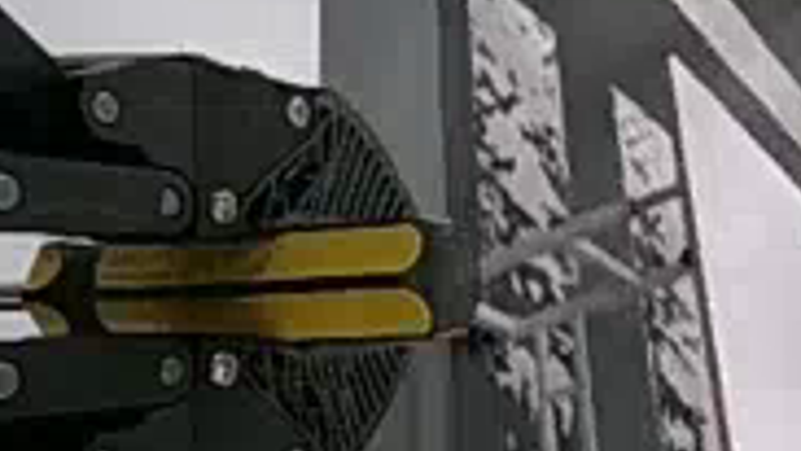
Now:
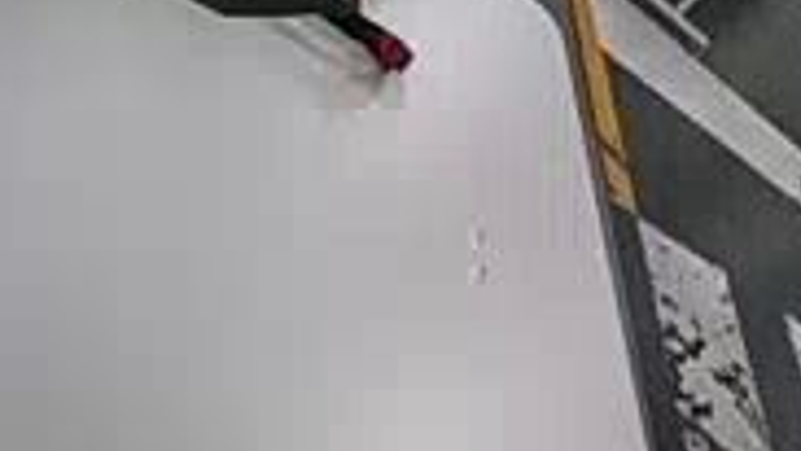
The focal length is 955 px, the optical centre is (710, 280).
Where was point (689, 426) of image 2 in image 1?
[485, 179]
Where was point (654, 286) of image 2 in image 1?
[472, 33]
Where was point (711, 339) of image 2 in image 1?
[526, 96]
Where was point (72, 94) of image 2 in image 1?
out of view
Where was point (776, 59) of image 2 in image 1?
out of view
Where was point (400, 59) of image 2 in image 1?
out of view
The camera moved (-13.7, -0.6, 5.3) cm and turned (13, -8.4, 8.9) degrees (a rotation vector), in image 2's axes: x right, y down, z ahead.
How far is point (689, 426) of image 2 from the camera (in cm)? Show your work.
In image 1: (485, 179)
Lens distortion: small
Corrected for the turn = (485, 179) rotated by (-13, 8.4, -8.9) degrees = (632, 421)
Disparity in x = 632 − 689 = -57 px
Pixels from centre = 632 − 710 = -78 px
Depth = (focal length × move right − pixels from centre × move ahead) / disparity = (955 × (-13.7) − (-78) × 5.3) / (-57) = (-13083.5 − (-413.4)) / (-57) = -12670.1 / (-57) = 222.3 cm
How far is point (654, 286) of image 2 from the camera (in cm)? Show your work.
In image 1: (472, 33)
Lens distortion: small
Corrected for the turn = (472, 33) rotated by (-13, 8.4, -8.9) degrees = (604, 285)
Disparity in x = 604 − 654 = -50 px
Pixels from centre = 604 − 710 = -106 px
Depth = (focal length × move right − pixels from centre × move ahead) / disparity = (955 × (-13.7) − (-106) × 5.3) / (-50) = (-13083.5 − (-561.8)) / (-50) = -12521.7 / (-50) = 250.4 cm
